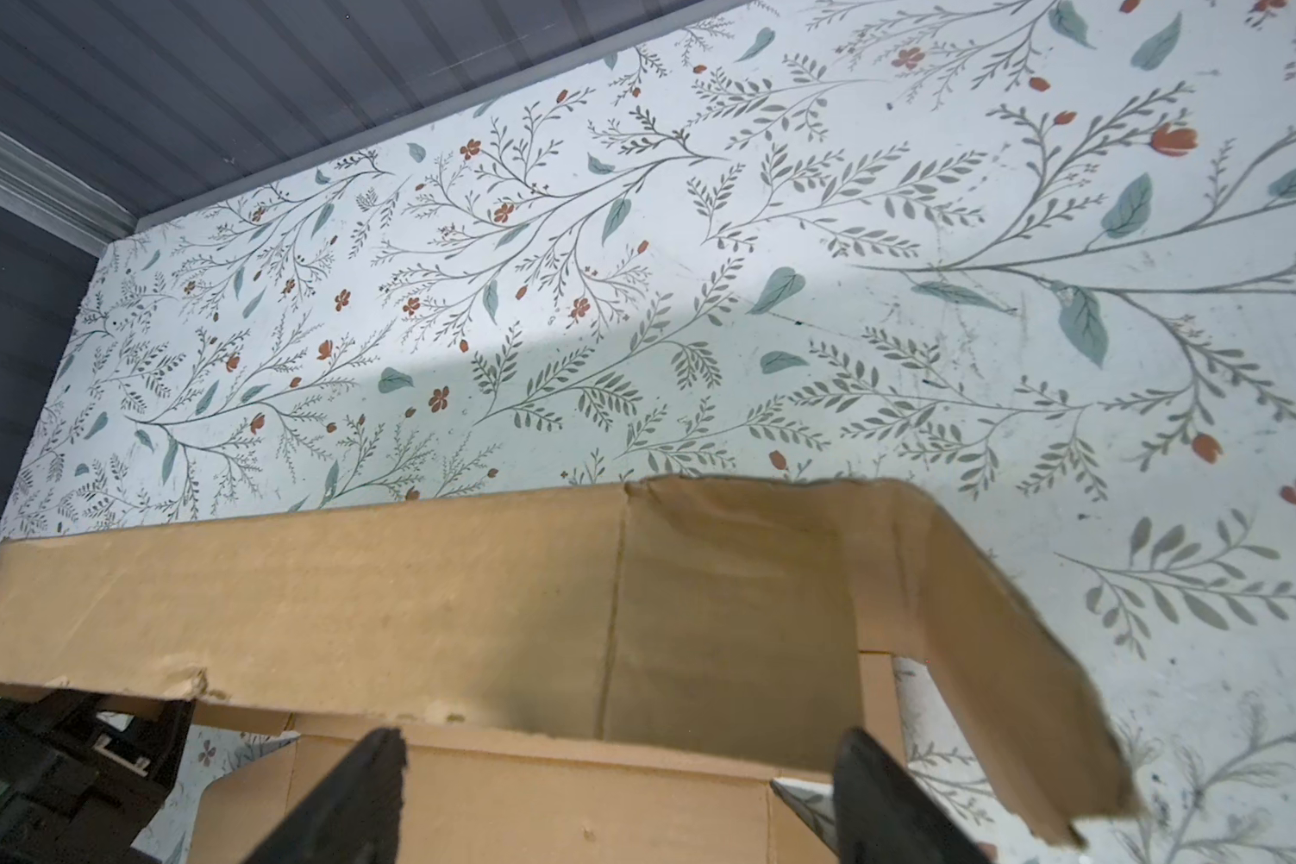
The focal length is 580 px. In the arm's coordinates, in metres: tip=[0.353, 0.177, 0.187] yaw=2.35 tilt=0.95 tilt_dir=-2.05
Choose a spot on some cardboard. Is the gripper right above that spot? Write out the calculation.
Cardboard: pixel (661, 612)
Going straight down, the gripper lands at: (614, 759)
Offset right in the picture ≈ 0.008 m
Offset up in the picture ≈ 0.022 m
Picture right, in the arm's axes = (cos(yaw), sin(yaw)) = (cos(2.35), sin(2.35)) = (-0.703, 0.711)
Picture up, in the arm's axes = (-sin(yaw), cos(yaw)) = (-0.711, -0.703)
Move = offset right × picture right + offset up × picture up = 0.008 × (-0.703, 0.711) + 0.022 × (-0.711, -0.703) = (-0.021, -0.010) m
Goal = tip + move = (0.353, 0.177) + (-0.021, -0.010) = (0.332, 0.167) m
Distance to move = √((-0.021)² + (-0.010)²) = 0.023 m
Lined up (within 0.02 m)? 0.023 ≥ 0.02, so no
